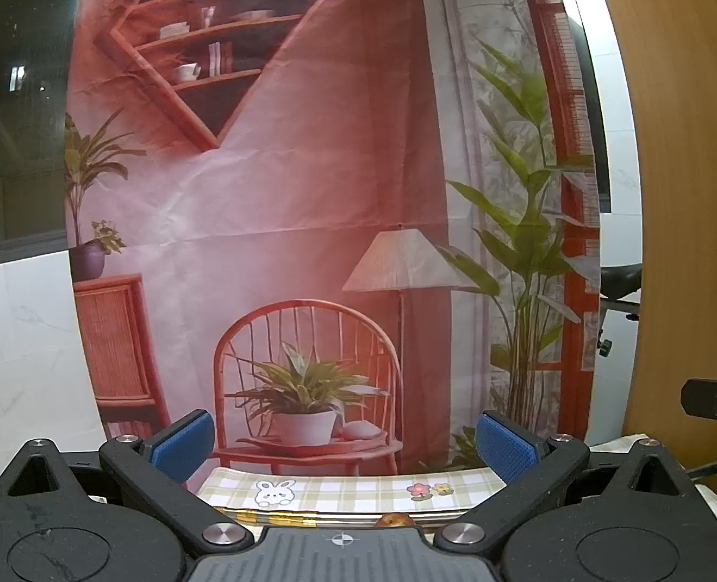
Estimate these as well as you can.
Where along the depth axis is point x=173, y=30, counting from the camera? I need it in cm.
Point x=173, y=30 has a depth from the camera of 72.6 centimeters.
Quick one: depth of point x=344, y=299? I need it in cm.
Seen from the camera, point x=344, y=299 lies at a depth of 82.7 centimeters.
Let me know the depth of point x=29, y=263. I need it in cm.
Point x=29, y=263 lies at roughly 105.3 centimeters from the camera.
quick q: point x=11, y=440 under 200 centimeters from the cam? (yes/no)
yes
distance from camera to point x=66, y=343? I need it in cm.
The camera is separated from point x=66, y=343 by 112.9 centimeters.
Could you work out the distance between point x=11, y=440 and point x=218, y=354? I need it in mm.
Point x=218, y=354 lies at a distance from point x=11, y=440 of about 1074 millimeters.
